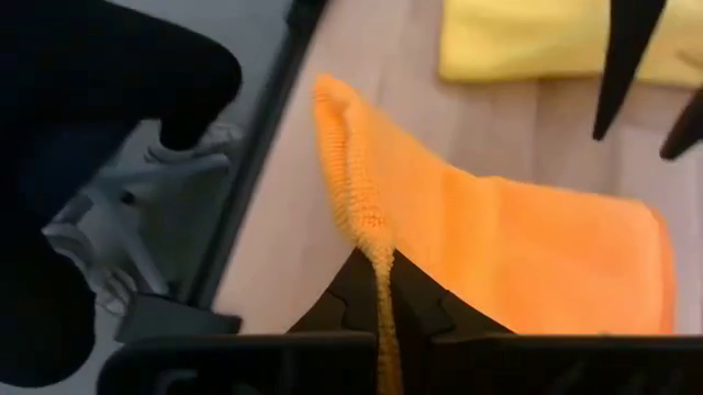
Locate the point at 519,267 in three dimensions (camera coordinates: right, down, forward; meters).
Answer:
(0.086, 0.034, 0.180)

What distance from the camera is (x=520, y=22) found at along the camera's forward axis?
0.745 feet

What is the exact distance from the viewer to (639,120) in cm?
21.5

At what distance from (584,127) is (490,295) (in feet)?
0.403

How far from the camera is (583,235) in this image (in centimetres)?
18.4

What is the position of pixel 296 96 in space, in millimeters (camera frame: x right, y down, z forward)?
(-34, -66, 226)

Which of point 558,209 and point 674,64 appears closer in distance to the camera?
point 558,209

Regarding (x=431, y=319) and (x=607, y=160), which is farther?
(x=607, y=160)

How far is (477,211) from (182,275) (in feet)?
0.528

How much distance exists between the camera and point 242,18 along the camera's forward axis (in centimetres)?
24.9

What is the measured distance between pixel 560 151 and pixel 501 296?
97 millimetres

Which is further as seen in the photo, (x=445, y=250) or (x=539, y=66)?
(x=539, y=66)

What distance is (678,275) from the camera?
0.185m

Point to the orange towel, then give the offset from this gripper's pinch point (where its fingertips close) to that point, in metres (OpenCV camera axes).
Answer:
[376, 244], offset (-0.003, -0.007, -0.014)

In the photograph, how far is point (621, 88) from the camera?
138 mm

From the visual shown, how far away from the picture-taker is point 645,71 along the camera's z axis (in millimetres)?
218

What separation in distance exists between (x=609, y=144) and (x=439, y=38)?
0.404 feet

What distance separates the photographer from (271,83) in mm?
229
